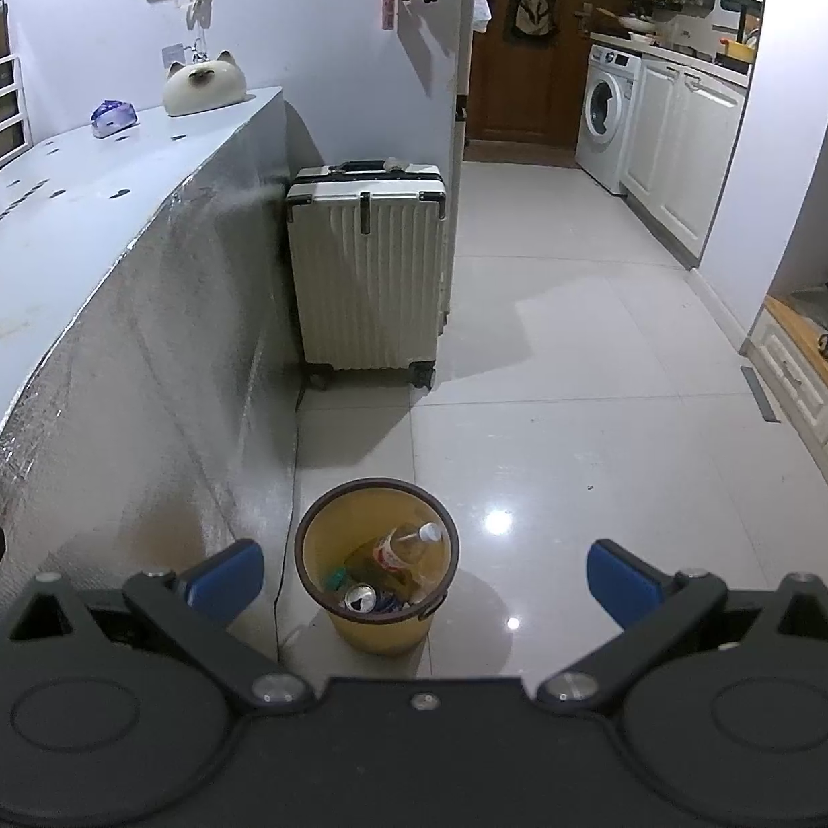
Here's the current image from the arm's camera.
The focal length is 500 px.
### In this image, is the white suitcase narrower than 5.7 inches? (yes/no)
No

### What is the depth value of the plastic bottle at (x=386, y=562) (inches)? Answer in a sentence.
The estimated depth of the plastic bottle at (x=386, y=562) from the camera is 32.1 inches.

### Which is the closer of the two, the yellow trash bin or the washing machine? Answer in a sentence.
Of the washing machine and the yellow trash bin, the one nearer the lens is the yellow trash bin.

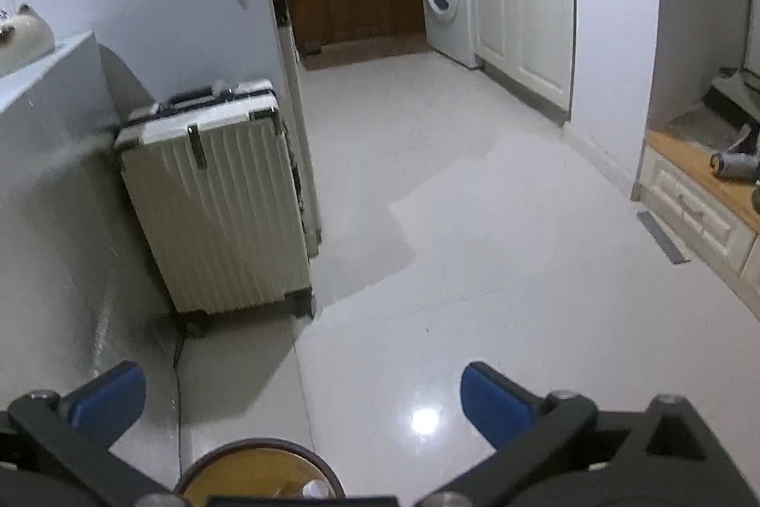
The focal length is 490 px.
### What is the depth value of the white suitcase (inches)? Answer in a sentence.
The estimated depth of the white suitcase from the camera is 37.4 inches.

